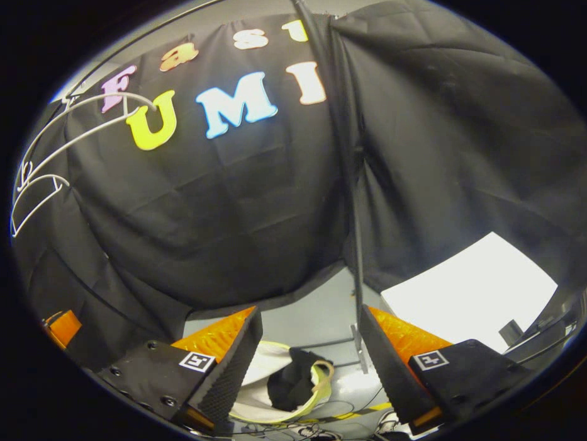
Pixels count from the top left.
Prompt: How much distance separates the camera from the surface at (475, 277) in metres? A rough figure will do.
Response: 0.32

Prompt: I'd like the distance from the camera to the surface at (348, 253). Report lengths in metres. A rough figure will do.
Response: 1.12

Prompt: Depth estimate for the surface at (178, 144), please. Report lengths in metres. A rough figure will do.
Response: 0.76

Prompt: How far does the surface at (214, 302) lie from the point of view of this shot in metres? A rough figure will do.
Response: 1.06

